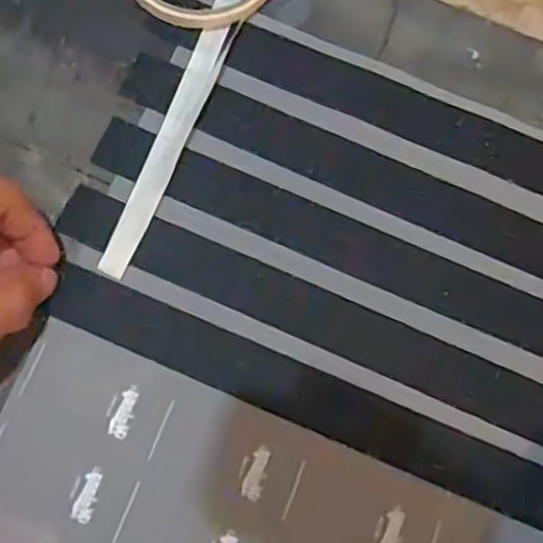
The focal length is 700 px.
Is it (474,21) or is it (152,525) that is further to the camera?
(474,21)

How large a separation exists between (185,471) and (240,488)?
2.5cm

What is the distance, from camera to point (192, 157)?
33.6cm

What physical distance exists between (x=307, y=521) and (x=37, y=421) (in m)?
0.123

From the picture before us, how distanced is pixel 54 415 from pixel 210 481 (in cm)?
7.3

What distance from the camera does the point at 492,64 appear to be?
1.150ft

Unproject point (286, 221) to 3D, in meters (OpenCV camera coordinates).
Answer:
(0.007, -0.027, 0.355)

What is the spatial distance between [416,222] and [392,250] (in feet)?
0.060

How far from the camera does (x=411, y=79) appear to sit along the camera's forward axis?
1.141 feet

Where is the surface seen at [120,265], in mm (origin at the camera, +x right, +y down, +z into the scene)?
(-70, -3, 318)

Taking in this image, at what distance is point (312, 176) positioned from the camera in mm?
355

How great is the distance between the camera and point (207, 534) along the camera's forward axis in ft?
1.025

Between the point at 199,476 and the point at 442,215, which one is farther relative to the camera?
the point at 442,215

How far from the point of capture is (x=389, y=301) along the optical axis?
1.170ft

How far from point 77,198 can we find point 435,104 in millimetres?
183

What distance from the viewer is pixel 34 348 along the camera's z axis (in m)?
0.311

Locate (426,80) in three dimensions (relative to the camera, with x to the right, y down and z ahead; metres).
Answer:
(0.077, -0.096, 0.348)

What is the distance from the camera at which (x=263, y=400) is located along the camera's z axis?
323mm

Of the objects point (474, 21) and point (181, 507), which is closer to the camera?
point (181, 507)

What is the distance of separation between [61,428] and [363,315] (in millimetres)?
151

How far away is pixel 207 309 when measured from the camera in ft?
1.076
